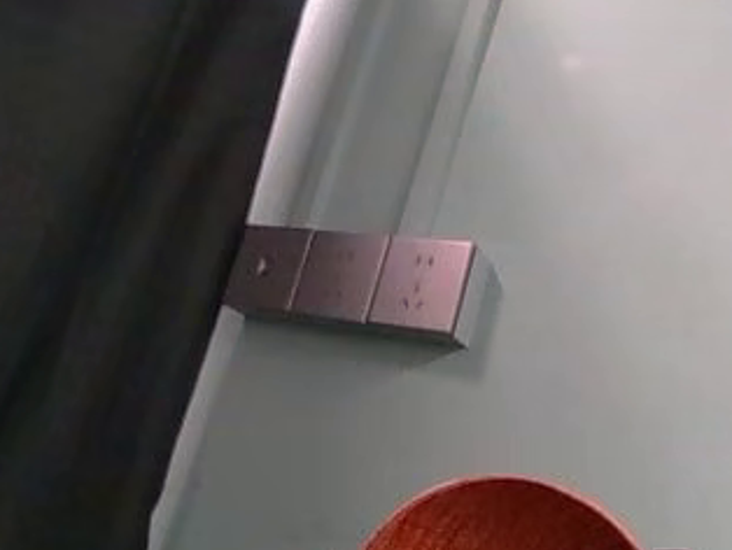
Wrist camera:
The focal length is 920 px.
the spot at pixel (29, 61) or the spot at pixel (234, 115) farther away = spot at pixel (234, 115)
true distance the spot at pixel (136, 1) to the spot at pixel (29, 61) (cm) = 12.5
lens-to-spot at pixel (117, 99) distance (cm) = 87.0
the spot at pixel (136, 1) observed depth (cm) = 88.4
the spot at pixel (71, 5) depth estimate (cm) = 84.4
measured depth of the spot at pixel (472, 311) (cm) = 79.3
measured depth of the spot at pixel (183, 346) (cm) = 89.6
